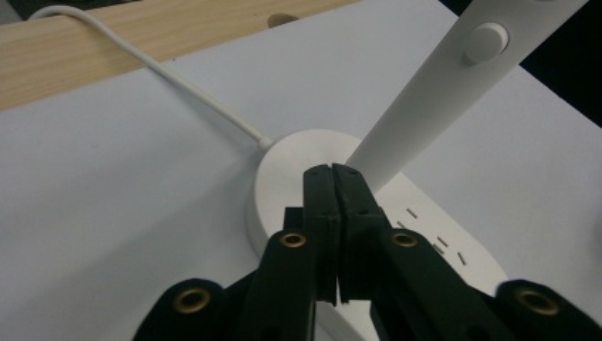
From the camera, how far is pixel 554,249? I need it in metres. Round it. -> 0.25
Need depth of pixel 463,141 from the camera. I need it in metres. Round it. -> 0.29
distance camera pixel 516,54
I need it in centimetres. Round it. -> 8
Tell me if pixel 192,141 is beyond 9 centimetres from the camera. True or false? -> true
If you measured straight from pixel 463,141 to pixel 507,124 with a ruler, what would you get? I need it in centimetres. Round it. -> 8
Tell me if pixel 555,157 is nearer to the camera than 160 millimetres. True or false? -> false
